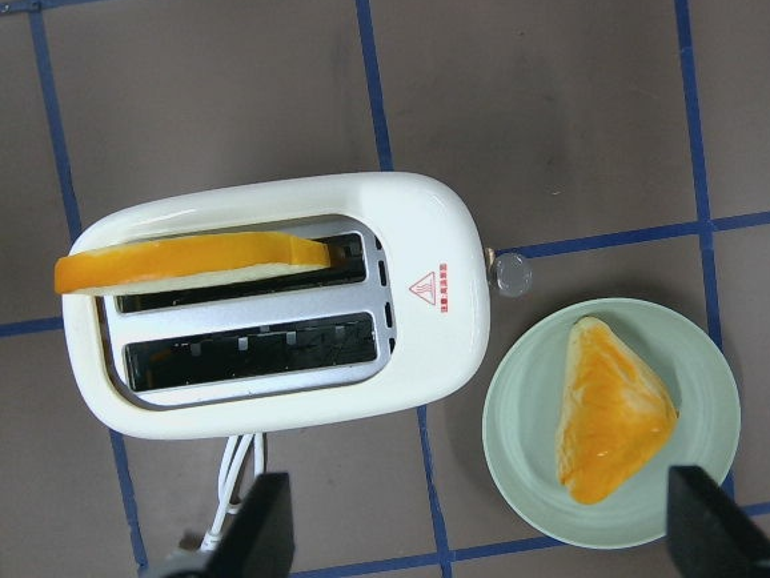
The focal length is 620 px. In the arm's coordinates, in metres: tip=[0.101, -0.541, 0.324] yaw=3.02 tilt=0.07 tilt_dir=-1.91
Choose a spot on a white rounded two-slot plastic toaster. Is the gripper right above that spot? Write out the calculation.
White rounded two-slot plastic toaster: at (441, 352)
Where the gripper would land: (448, 358)
Error right in the picture ≈ -0.003 m
Error up in the picture ≈ 0.003 m
Picture right, in the arm's axes = (cos(yaw), sin(yaw)) = (cos(3.02), sin(3.02)) = (-0.993, 0.121)
Picture up, in the arm's axes = (-sin(yaw), cos(yaw)) = (-0.121, -0.993)
Move = error right × picture right + error up × picture up = -0.003 × (-0.993, 0.121) + 0.003 × (-0.121, -0.993) = (0.003, -0.003) m
Target = tip + move = (0.101, -0.541) + (0.003, -0.003) = (0.104, -0.544) m
Length of the move = √(0.003² + (-0.003)²) = 0.004 m
Lined up (within 0.02 m)? 0.004 < 0.02, so yes
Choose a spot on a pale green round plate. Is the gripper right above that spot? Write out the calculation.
Pale green round plate: at (518, 446)
Where the gripper would land: (448, 358)
Error right in the picture ≈ 0.061 m
Error up in the picture ≈ -0.106 m
Picture right, in the arm's axes = (cos(yaw), sin(yaw)) = (cos(3.02), sin(3.02)) = (-0.993, 0.121)
Picture up, in the arm's axes = (-sin(yaw), cos(yaw)) = (-0.121, -0.993)
Move = error right × picture right + error up × picture up = 0.061 × (-0.993, 0.121) + (-0.106) × (-0.121, -0.993) = (-0.048, 0.113) m
Target = tip + move = (0.101, -0.541) + (-0.048, 0.113) = (0.053, -0.428) m
Length of the move = √((-0.048)² + 0.113²) = 0.123 m
Lined up (within 0.02 m)? 0.123 ≥ 0.02, so no
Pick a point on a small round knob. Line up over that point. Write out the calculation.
Small round knob: at (510, 275)
Where the gripper would land: (448, 358)
Error right in the picture ≈ 0.036 m
Error up in the picture ≈ 0.041 m
Picture right, in the arm's axes = (cos(yaw), sin(yaw)) = (cos(3.02), sin(3.02)) = (-0.993, 0.121)
Picture up, in the arm's axes = (-sin(yaw), cos(yaw)) = (-0.121, -0.993)
Move = error right × picture right + error up × picture up = 0.036 × (-0.993, 0.121) + 0.041 × (-0.121, -0.993) = (-0.041, -0.036) m
Target = tip + move = (0.101, -0.541) + (-0.041, -0.036) = (0.060, -0.577) m
Length of the move = √((-0.041)² + (-0.036)²) = 0.055 m
Lined up before the move (within 0.02 m)? 0.055 ≥ 0.02, so no
